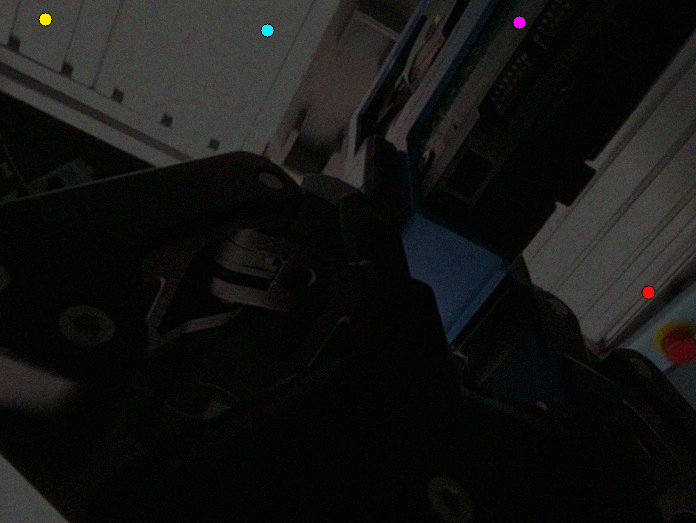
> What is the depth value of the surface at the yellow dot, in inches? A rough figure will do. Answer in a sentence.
From the viewpoint of this photo, the surface at the yellow dot is 18 inches away.
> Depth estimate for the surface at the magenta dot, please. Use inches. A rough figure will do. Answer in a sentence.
The surface at the magenta dot is at a depth of 5 inches.
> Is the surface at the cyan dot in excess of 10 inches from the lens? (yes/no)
yes
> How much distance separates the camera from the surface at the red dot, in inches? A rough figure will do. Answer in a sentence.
Seen from the camera, the surface at the red dot lies at a depth of 21 inches.
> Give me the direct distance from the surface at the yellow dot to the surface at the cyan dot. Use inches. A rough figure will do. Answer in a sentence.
The actual distance between the surface at the yellow dot and the surface at the cyan dot is close to 6 inches.
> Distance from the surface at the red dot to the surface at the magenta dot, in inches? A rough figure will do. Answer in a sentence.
The vector from the surface at the magenta dot to the surface at the red dot has a length of 19 inches.
